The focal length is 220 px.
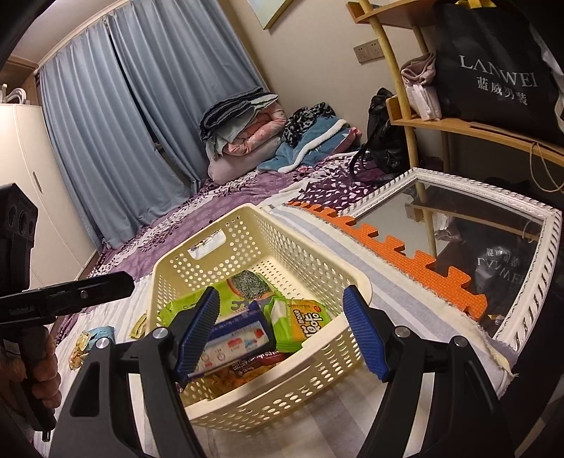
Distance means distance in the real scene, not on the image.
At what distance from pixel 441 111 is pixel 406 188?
0.247m

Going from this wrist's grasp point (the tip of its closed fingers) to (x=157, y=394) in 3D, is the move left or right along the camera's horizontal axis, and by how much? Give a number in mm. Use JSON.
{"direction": "left", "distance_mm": 37}

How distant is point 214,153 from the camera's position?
52.04 inches

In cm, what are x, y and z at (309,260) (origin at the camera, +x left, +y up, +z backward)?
(-2.7, -2.7, -20.6)

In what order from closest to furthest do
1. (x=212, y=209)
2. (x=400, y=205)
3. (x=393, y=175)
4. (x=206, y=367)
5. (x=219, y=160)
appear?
(x=206, y=367) → (x=400, y=205) → (x=393, y=175) → (x=212, y=209) → (x=219, y=160)

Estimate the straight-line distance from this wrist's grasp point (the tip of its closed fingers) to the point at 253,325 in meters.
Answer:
0.092

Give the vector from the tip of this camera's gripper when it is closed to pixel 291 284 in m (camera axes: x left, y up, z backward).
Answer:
(-0.013, -0.038, -0.177)

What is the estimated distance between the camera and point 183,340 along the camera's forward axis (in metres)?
0.071

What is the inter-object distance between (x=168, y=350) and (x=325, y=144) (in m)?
1.157

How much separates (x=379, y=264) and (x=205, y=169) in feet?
5.312

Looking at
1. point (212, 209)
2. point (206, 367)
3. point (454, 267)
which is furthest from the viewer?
point (212, 209)

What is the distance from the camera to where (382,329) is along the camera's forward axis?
75 mm

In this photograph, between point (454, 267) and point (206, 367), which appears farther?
point (454, 267)

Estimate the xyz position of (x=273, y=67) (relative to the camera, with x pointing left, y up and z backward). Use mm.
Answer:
(59, 1255, -1301)

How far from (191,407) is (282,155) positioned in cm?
135.0

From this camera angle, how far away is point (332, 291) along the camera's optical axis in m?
0.193

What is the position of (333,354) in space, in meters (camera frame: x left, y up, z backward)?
(-0.038, -0.089, -0.137)

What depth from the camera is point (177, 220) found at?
48.15 inches

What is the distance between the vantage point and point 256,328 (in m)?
0.196

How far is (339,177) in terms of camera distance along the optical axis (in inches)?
31.88

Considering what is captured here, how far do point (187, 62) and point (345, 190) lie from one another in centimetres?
166.2

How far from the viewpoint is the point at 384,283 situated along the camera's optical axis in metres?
0.241

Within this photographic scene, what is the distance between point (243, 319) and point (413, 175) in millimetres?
495

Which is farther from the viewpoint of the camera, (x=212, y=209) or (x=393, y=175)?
(x=212, y=209)

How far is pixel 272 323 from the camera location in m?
0.205

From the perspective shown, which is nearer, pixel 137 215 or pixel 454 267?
pixel 454 267

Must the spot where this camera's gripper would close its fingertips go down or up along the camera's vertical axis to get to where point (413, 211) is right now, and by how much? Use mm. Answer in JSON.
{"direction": "up", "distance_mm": 75}
